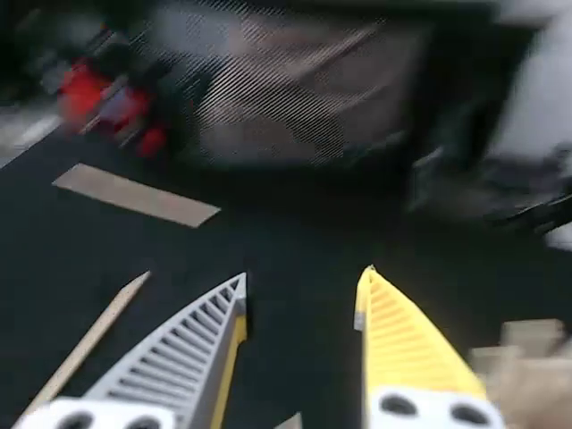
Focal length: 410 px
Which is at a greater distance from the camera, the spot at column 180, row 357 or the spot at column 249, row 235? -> spot at column 249, row 235
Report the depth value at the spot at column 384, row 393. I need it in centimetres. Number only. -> 7.6
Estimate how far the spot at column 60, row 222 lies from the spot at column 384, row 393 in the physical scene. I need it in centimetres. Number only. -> 43.2
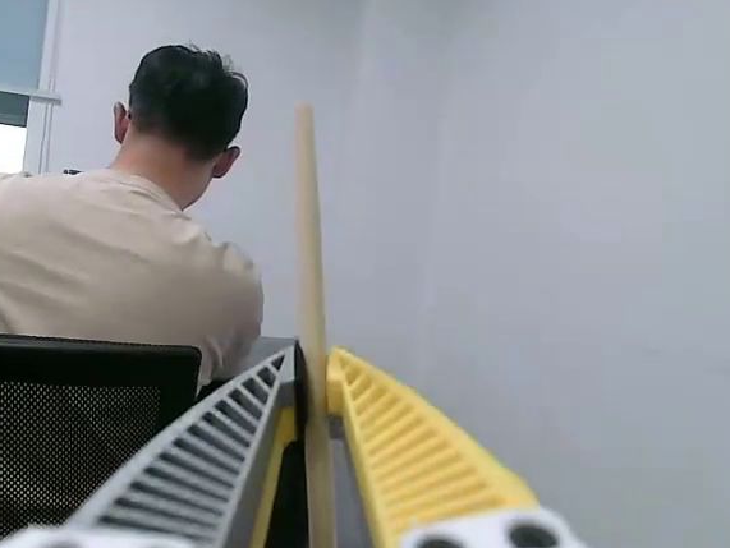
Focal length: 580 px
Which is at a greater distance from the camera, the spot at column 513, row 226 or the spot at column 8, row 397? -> spot at column 513, row 226
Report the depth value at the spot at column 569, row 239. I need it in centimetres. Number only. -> 106.4
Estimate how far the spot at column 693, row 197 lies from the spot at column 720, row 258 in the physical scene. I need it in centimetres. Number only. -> 9.8
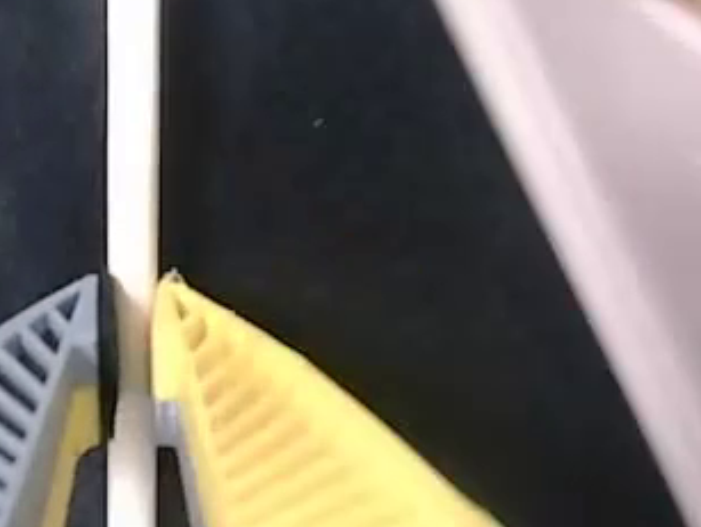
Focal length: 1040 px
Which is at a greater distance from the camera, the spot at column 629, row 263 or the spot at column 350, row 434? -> spot at column 629, row 263
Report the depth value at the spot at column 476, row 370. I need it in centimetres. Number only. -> 15.6
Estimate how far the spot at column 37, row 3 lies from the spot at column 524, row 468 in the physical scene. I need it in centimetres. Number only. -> 9.5
